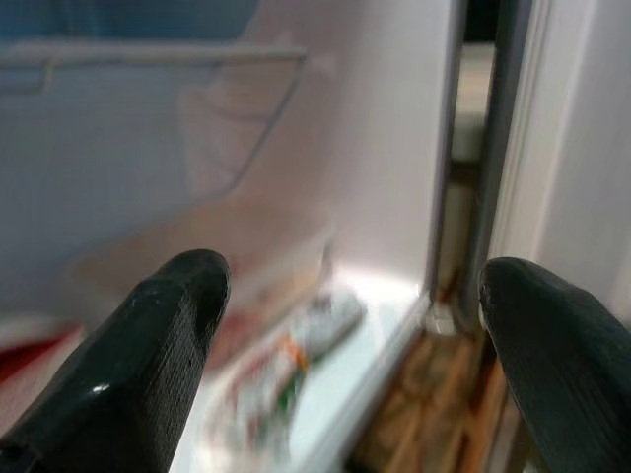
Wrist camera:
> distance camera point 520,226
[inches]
It's about 11.0 inches away.
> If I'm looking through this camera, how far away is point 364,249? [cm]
34.9 centimetres.
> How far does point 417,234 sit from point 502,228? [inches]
~2.5 inches
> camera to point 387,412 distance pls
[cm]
Its depth is about 28.2 centimetres.
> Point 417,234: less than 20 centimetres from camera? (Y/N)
N
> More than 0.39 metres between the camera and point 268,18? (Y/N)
N
